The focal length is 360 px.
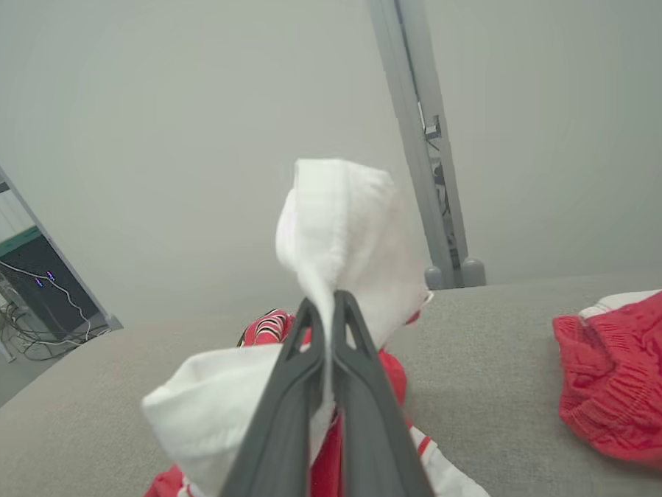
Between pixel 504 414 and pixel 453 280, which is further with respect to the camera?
pixel 453 280

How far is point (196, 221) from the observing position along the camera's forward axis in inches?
31.50

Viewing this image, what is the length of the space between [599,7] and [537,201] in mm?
272

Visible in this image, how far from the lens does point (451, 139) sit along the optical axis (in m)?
0.58

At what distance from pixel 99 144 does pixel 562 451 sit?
2.988 ft

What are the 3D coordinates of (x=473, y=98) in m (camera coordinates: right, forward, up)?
(0.213, 0.543, 0.224)

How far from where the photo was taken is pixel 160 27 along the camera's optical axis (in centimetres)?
60.8

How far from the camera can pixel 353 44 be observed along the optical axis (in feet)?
1.79

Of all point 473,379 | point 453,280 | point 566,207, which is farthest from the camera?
point 453,280

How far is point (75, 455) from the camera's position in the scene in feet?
1.14

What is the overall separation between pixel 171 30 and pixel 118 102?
198mm

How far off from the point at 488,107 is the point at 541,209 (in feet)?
0.62

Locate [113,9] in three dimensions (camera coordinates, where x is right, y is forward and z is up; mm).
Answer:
(-384, 612, 424)

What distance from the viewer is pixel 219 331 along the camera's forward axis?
1.595ft

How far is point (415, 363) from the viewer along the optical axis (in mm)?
311

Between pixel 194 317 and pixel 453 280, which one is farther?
pixel 453 280

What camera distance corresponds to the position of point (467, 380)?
0.911 ft
